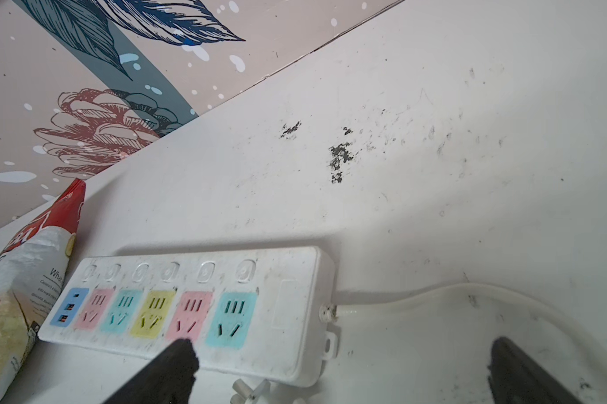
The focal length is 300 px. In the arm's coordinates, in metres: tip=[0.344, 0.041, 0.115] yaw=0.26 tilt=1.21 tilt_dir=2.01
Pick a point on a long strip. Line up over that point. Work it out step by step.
Long strip: pixel (193, 311)
Where the gripper would land: (415, 394)
Error right in the picture ≈ -0.151 m
Error up in the picture ≈ 0.054 m
Picture right, in the arm's axes = (cos(yaw), sin(yaw)) = (cos(0.26), sin(0.26)) = (0.966, 0.257)
Picture up, in the arm's axes = (-sin(yaw), cos(yaw)) = (-0.257, 0.966)
Move = error right × picture right + error up × picture up = -0.151 × (0.966, 0.257) + 0.054 × (-0.257, 0.966) = (-0.160, 0.013) m
Goal = tip + move = (0.344, 0.041) + (-0.160, 0.013) = (0.184, 0.054) m
Length of the move = √((-0.160)² + 0.013²) = 0.161 m
Lined up before the move (within 0.02 m)? 0.161 ≥ 0.02, so no
